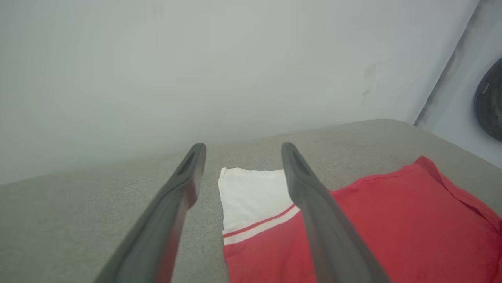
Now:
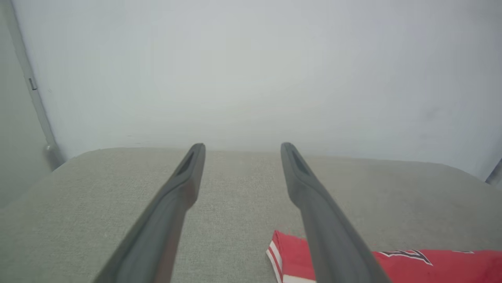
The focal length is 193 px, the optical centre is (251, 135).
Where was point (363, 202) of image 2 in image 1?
[332, 193]
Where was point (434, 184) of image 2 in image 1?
[391, 149]
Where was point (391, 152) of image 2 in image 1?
[340, 117]
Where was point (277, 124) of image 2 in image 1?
[220, 109]
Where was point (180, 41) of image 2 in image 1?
[56, 12]
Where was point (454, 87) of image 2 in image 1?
[392, 43]
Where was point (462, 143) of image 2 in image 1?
[399, 97]
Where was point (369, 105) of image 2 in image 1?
[316, 72]
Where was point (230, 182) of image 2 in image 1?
hidden
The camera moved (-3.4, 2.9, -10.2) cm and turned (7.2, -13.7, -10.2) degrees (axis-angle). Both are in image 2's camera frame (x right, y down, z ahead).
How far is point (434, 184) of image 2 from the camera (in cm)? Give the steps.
Match in image 1: (391, 149)
Lens distortion: too large to triangulate
Estimated depth ≈ 44.4 cm
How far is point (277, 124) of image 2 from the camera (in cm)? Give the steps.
Match in image 1: (220, 109)
Lens distortion: small
With the camera's turn undone = (220, 109) rotated by (-7.2, 13.7, 10.2) degrees = (269, 133)
Parallax in y = 133 − 124 = 9 px, too small to triangulate
Estimated depth ≈ 68.2 cm
